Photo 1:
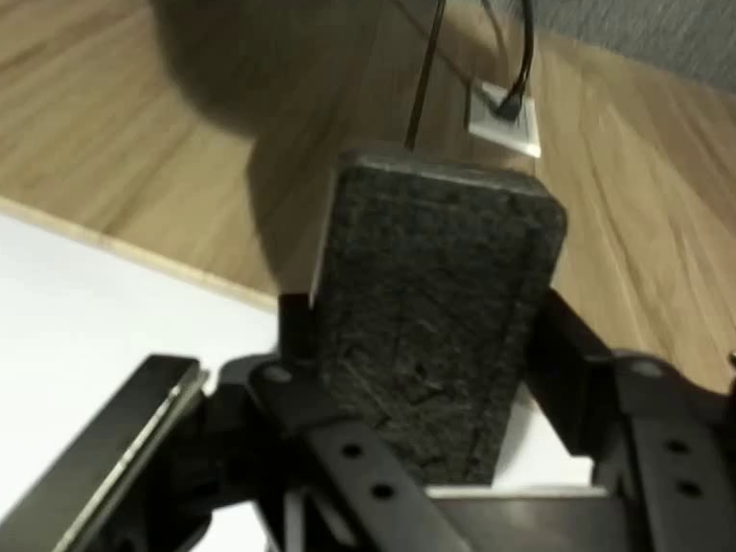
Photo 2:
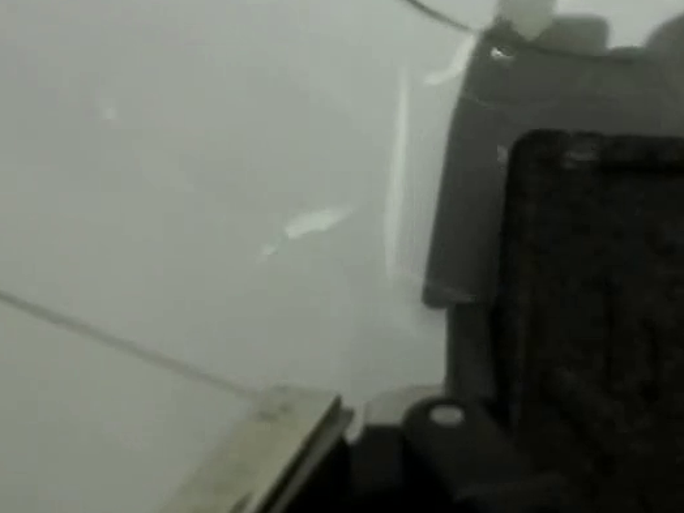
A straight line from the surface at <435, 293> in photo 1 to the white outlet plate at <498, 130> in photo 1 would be 66.5cm long.
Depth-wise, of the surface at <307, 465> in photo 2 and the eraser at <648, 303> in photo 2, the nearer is the surface at <307, 465> in photo 2.
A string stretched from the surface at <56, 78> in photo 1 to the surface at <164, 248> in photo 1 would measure 23.9cm.
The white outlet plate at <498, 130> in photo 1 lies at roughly 79.6cm from the camera.
